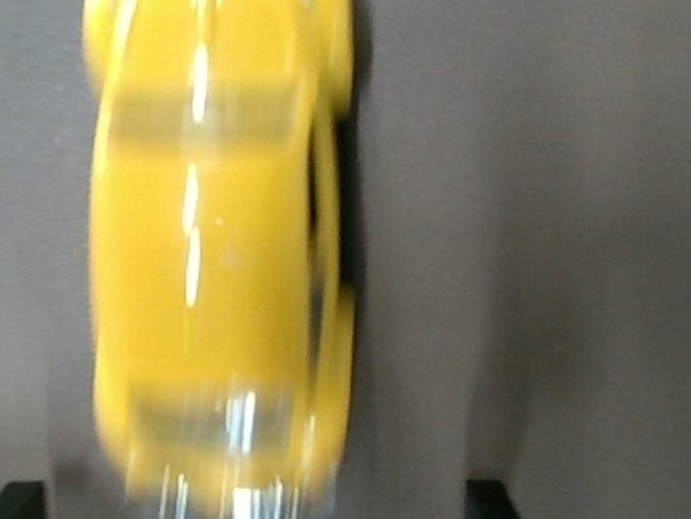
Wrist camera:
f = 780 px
**Is pixel (x=429, y=349) further back in the scene than pixel (x=287, y=339)? Answer yes or no.**
Yes

**Is pixel (x=47, y=459) further back in the scene than the car at (x=221, y=209)? Answer yes or no.**
Yes

**What is the depth value of pixel (x=459, y=153) (centimeters)? Digits only.**
14.9

**Let me know the depth of pixel (x=661, y=303). (in centimeters) Digits only.**
15.2

**What depth does the camera see pixel (x=577, y=279) at (centimeters)? Digits only.**
15.1

**I want to know how far pixel (x=577, y=279) is from the car at (x=221, y=209). (in centimeters) Digits only.**
7.2

**What is the Euclidean distance between pixel (x=661, y=303) and pixel (x=47, y=459) (centimeters)? Digits only.**
12.5

